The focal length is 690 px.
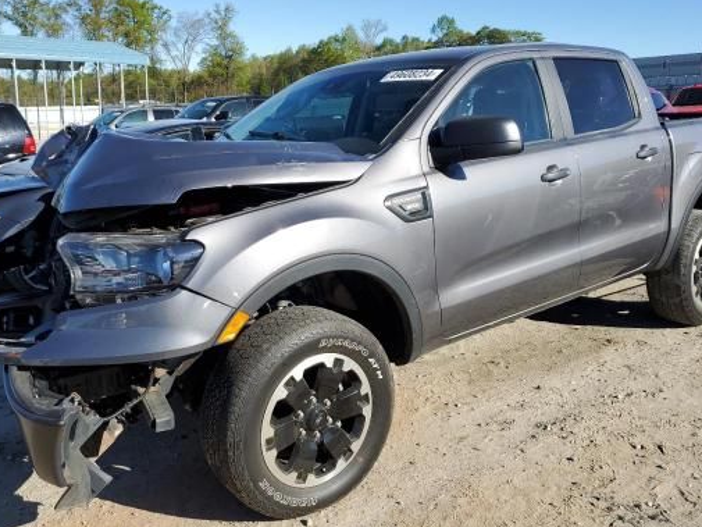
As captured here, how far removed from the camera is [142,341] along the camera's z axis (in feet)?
7.69

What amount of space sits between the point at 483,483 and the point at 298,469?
2.75 ft

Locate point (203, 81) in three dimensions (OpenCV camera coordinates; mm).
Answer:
(-12615, -15594, 58115)

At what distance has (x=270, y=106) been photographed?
4.08 metres

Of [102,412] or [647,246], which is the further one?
[647,246]

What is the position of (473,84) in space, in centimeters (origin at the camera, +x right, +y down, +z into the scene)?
(61, -90, 343)

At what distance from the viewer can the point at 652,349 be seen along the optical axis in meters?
4.48

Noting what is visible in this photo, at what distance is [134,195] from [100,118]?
652 inches

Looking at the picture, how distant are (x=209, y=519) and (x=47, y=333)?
1.02 metres

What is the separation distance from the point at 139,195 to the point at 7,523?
1498 millimetres

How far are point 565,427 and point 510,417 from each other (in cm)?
27

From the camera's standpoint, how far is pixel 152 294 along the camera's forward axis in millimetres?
2421

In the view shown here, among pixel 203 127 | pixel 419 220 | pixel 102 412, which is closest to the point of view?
pixel 102 412

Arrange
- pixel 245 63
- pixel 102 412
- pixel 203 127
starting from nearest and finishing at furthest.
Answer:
1. pixel 102 412
2. pixel 203 127
3. pixel 245 63

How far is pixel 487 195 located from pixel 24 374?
2.14 m

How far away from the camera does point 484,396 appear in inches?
153

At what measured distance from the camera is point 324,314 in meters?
2.80

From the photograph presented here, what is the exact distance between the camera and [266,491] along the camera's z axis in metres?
2.65

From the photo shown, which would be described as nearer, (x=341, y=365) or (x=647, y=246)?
(x=341, y=365)

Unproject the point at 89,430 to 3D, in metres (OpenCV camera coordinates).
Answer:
(-0.91, 0.58, 2.41)

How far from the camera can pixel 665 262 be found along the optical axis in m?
4.50

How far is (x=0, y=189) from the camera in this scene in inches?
213

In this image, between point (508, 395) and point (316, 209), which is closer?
point (316, 209)
